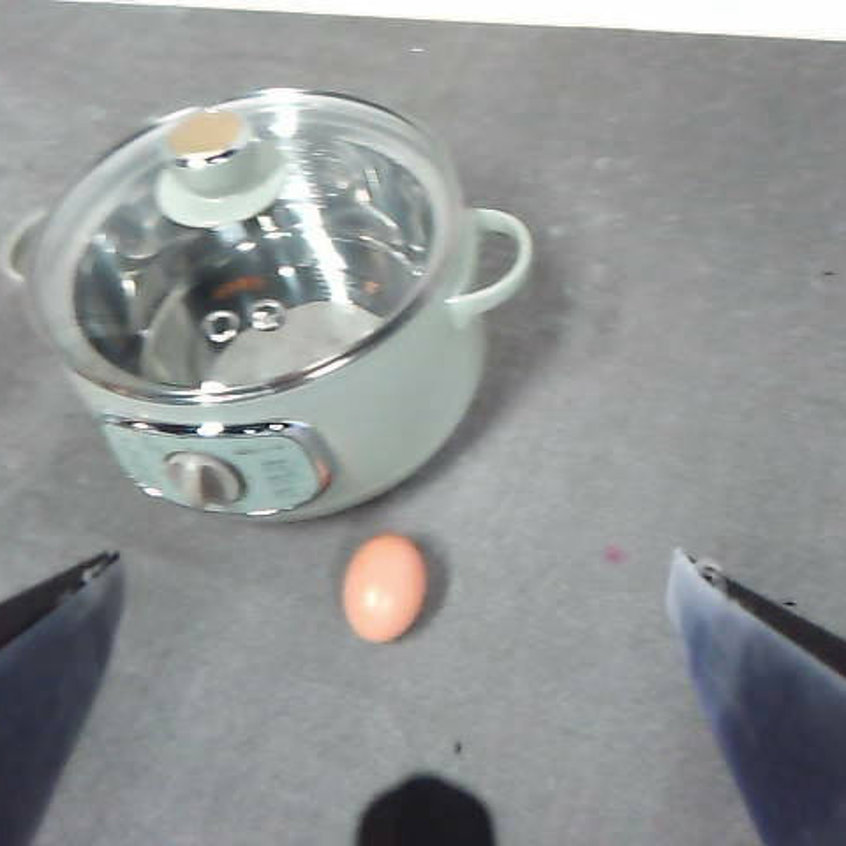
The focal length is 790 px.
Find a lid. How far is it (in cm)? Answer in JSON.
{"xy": [254, 238], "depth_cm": 50.2}
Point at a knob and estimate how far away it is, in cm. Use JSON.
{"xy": [208, 483], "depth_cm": 40.0}
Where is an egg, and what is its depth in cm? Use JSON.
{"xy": [385, 582], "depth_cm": 40.8}
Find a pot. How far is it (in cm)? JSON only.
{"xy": [258, 304], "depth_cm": 53.3}
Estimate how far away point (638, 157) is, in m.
0.618
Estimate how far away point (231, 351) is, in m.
0.529
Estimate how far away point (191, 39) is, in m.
0.811
